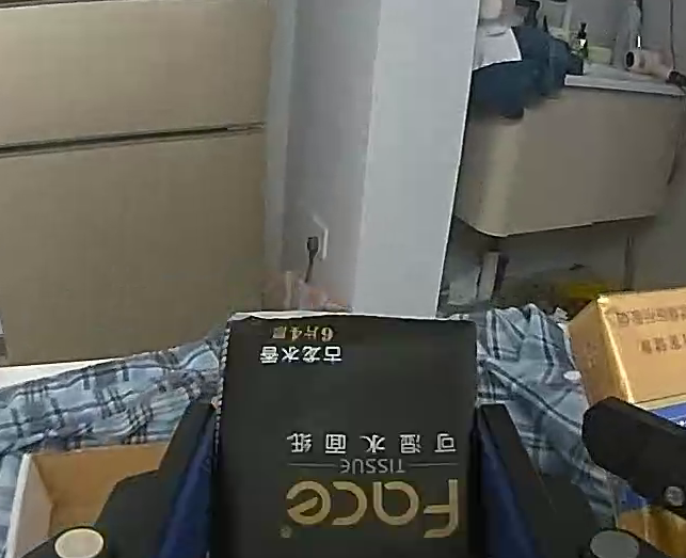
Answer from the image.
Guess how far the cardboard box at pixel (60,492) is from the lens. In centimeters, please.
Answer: approximately 32.0 centimeters
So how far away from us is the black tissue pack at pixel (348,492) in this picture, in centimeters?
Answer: approximately 10.6 centimeters
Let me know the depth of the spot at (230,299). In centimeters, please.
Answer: approximately 128.5 centimeters
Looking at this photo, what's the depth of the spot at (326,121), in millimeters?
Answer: approximately 1531 millimeters
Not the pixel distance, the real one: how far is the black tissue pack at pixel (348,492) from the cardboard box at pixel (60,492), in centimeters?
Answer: approximately 27.7 centimeters
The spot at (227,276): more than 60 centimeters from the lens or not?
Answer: yes
